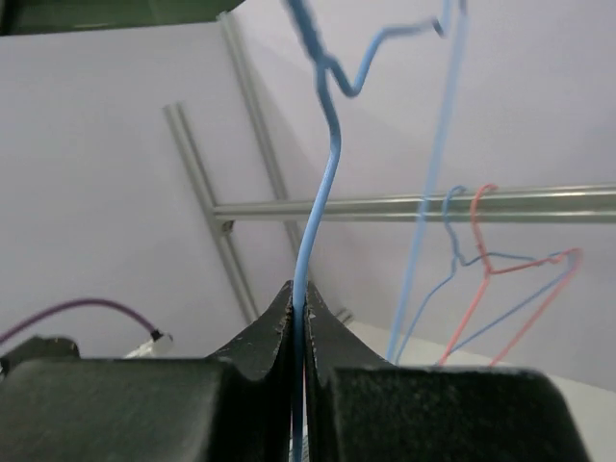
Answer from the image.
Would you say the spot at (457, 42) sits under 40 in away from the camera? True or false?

True.

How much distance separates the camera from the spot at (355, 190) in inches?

About 37.1 in.

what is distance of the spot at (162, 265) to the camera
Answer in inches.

It's about 35.4 in away.

